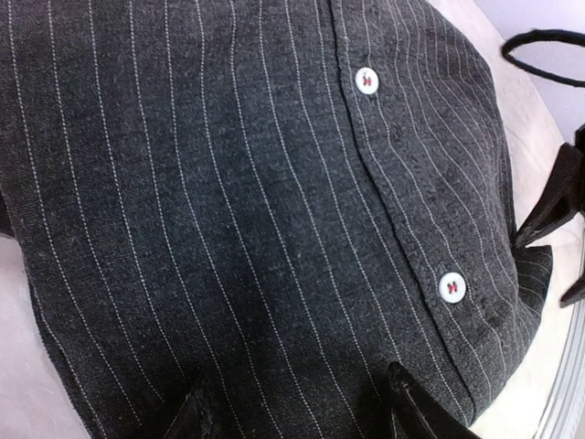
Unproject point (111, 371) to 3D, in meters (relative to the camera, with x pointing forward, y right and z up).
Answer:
(0.084, -0.058, -0.048)

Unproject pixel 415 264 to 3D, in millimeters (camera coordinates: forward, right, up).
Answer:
(130, 52, -19)

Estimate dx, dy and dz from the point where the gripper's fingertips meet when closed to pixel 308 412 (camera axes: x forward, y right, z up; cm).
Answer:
(0.4, 0.4, -1.6)

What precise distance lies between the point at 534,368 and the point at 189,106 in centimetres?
29.9

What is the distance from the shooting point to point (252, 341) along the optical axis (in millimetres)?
103

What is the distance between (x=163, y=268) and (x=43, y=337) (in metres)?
0.049

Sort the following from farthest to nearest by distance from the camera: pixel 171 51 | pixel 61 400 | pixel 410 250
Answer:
pixel 410 250 → pixel 171 51 → pixel 61 400

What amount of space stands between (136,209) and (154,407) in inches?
2.55

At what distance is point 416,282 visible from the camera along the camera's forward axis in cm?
12.9

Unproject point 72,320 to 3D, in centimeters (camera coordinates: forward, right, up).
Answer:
(8.3, -7.0, -3.2)

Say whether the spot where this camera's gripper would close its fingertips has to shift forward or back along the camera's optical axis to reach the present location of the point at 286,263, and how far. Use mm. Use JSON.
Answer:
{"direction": "forward", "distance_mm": 20}

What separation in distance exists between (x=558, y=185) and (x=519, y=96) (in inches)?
10.37

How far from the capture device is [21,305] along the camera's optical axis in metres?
0.078

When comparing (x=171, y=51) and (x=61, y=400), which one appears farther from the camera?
(x=171, y=51)

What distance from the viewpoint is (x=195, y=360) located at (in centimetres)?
9.4

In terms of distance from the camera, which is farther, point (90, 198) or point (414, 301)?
point (414, 301)

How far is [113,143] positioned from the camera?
9.8 centimetres

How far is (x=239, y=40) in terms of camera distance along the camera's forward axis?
121mm

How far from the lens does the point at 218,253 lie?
0.108m

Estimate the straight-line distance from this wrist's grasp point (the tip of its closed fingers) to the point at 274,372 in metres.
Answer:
0.010

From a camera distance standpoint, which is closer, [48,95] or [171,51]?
[48,95]

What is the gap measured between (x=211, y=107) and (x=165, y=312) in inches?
3.03

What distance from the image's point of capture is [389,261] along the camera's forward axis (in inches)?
5.05

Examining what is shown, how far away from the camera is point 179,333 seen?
0.095m

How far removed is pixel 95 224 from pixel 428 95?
0.568ft

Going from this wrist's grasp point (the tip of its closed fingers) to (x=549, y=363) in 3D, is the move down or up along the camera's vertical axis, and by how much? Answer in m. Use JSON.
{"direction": "down", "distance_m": 0.080}

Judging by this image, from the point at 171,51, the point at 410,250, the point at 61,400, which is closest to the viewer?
the point at 61,400
